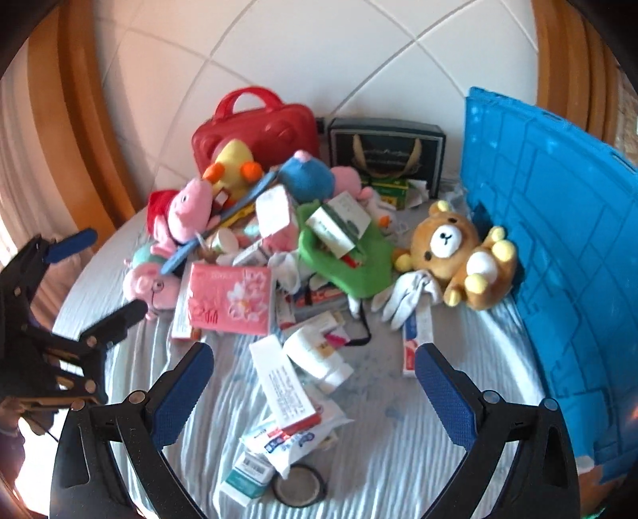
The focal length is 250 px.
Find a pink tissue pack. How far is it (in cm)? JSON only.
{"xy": [229, 300], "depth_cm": 28.9}
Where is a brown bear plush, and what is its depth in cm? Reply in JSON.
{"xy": [458, 251], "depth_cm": 29.7}
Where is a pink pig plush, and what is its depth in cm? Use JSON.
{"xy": [187, 211], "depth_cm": 35.7}
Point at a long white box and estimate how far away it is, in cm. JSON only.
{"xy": [283, 379], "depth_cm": 24.9}
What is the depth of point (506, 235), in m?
0.268
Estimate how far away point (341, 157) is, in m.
0.538
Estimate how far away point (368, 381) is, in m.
0.276
